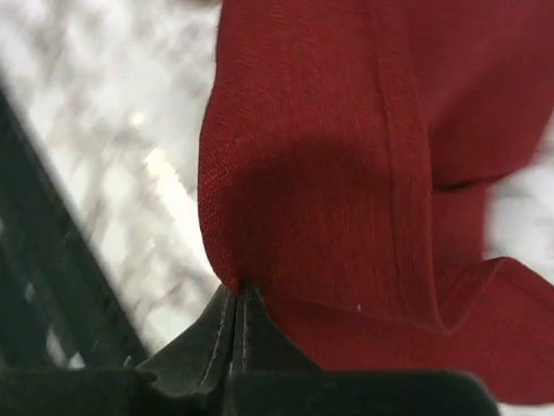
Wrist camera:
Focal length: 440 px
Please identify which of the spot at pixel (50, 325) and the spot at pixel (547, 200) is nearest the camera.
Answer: The spot at pixel (547, 200)
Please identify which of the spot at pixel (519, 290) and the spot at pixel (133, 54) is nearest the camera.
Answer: The spot at pixel (519, 290)
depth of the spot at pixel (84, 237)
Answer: 42.7 centimeters
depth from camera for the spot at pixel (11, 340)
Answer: 42.5 centimeters
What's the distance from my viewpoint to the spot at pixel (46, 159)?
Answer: 44.1 centimeters
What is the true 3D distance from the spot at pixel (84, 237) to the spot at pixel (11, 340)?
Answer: 13.0 centimeters
